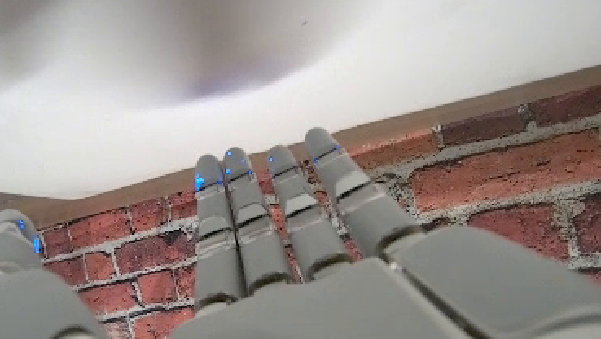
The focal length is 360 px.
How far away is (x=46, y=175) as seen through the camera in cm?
30.8

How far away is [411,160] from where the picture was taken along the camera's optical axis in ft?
1.75

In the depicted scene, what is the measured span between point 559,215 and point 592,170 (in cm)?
5.3

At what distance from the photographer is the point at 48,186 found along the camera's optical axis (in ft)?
1.12

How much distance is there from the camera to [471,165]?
0.51m

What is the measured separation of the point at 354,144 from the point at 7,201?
1.601 ft

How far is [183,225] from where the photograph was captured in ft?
2.17

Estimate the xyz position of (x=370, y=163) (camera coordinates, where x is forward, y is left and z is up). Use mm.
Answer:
(553, -91, 5)

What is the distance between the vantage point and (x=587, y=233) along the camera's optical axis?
45.6 cm

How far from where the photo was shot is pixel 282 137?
358 mm

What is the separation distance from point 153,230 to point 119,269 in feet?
0.41

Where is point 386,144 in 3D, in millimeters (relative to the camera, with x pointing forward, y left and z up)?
(553, -112, 30)

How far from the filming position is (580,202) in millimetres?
465

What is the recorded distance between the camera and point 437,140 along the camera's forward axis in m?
0.54

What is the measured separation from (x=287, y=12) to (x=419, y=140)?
0.41 meters

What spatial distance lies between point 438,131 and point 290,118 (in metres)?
0.29

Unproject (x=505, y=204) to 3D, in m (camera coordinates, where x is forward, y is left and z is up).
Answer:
(0.486, -0.228, -0.041)
